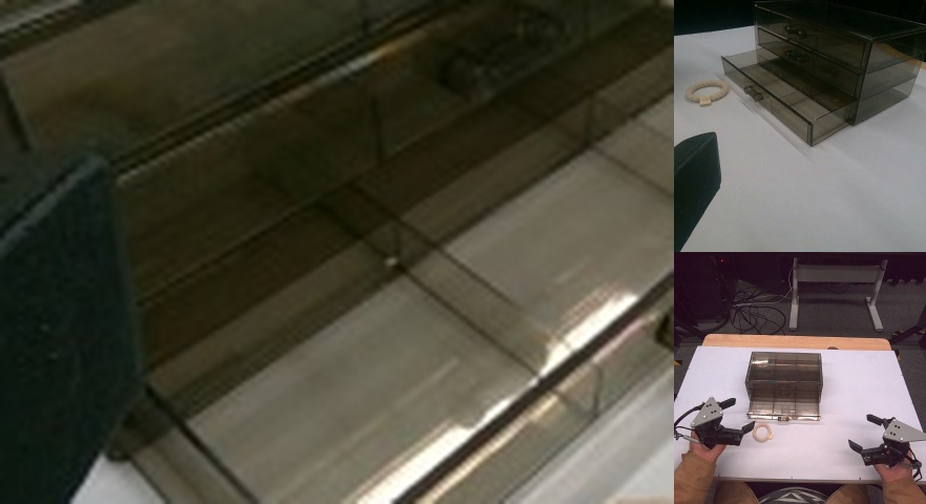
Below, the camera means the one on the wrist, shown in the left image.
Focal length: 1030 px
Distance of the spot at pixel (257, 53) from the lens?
202 mm
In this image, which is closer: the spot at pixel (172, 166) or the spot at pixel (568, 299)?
the spot at pixel (172, 166)
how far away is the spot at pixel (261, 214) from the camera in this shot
223 mm
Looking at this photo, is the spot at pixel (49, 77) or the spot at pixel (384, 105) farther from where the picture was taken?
the spot at pixel (384, 105)
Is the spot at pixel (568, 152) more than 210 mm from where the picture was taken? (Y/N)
Y
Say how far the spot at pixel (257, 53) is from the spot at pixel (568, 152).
115 mm
